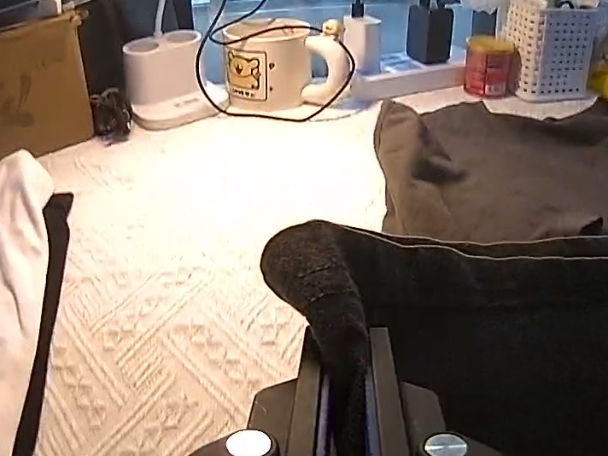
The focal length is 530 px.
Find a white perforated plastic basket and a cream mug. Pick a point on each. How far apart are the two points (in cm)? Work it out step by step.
White perforated plastic basket: at (556, 40), depth ≈ 53.4 cm
Cream mug: at (266, 55), depth ≈ 50.6 cm
Difference across the image ≈ 31.7 cm
Depth difference = 53.4 - 50.6 = 2.8 cm
Total distance = √(difference across the image² + depth difference²) = √(31.7² + 2.8²) = 31.8 cm
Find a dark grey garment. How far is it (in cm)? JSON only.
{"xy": [470, 175], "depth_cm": 42.6}
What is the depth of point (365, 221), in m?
0.378
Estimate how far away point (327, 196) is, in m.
0.405
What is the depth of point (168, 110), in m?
0.510
